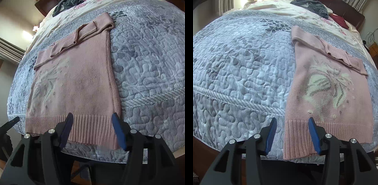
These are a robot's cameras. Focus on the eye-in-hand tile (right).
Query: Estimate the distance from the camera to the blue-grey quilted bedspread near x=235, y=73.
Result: 0.188 m
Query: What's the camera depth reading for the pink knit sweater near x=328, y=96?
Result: 0.223 m
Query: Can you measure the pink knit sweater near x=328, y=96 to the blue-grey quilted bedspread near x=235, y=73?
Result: 0.251 m
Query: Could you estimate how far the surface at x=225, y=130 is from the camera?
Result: 0.148 m
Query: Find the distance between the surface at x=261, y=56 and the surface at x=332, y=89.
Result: 0.234 m
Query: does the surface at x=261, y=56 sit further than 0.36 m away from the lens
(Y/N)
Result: N
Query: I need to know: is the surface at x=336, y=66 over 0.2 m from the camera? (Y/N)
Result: Y
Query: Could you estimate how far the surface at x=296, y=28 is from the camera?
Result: 0.343 m
